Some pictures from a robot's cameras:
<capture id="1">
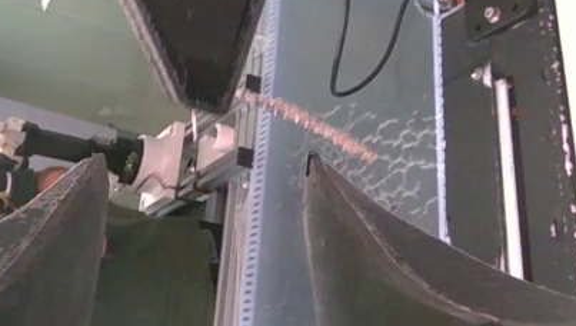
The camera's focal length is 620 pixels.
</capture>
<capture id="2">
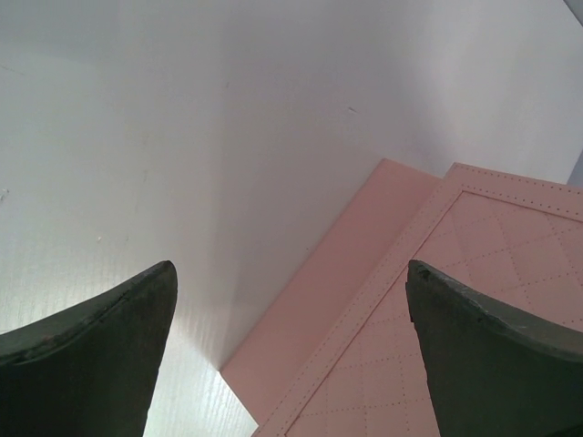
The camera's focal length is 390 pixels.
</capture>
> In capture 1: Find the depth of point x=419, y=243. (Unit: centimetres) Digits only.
9.8
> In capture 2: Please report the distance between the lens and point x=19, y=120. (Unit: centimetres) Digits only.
16.7
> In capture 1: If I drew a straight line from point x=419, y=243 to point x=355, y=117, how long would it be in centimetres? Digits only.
61.3
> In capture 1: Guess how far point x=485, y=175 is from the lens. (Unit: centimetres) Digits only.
52.4
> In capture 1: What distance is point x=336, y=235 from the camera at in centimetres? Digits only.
12.0
